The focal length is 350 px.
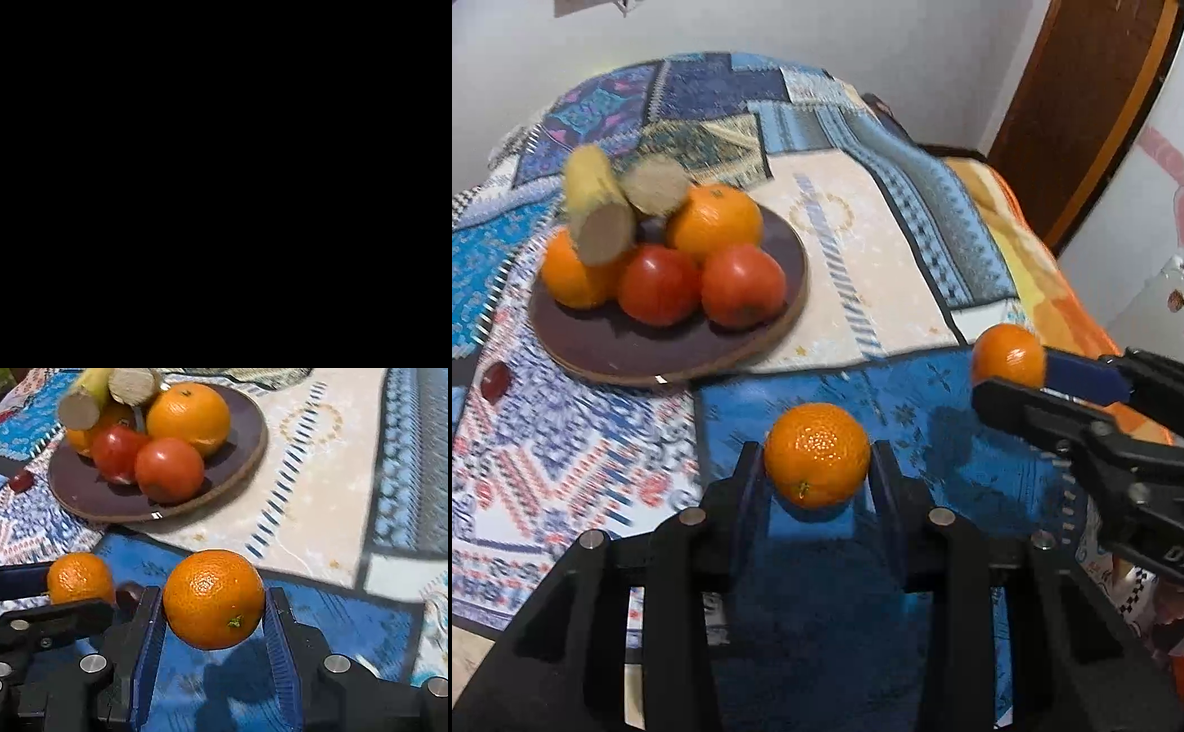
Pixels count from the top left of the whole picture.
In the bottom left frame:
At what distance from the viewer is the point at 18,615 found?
0.118 meters

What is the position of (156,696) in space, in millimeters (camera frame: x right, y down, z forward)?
(-34, 77, 169)

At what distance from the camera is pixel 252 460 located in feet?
0.817

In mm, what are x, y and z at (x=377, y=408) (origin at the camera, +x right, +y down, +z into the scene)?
(126, -111, 247)

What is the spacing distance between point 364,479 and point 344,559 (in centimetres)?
6.6

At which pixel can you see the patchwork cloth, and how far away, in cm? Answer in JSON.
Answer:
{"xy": [407, 377], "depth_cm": 25.6}

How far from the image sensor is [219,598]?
10.7cm

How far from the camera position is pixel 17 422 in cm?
40.9

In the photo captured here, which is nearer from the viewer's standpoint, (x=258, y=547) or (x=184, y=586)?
(x=184, y=586)

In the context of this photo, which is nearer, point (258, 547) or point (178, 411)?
point (258, 547)

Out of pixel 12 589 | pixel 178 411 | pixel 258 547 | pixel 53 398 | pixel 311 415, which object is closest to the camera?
pixel 12 589

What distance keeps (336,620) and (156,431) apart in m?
0.184

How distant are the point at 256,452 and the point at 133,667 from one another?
206mm

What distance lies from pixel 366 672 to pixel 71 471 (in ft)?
0.936

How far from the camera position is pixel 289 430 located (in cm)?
28.0

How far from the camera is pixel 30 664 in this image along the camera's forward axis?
0.102 m

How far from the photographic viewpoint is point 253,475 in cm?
25.7

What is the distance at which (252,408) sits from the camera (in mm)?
289
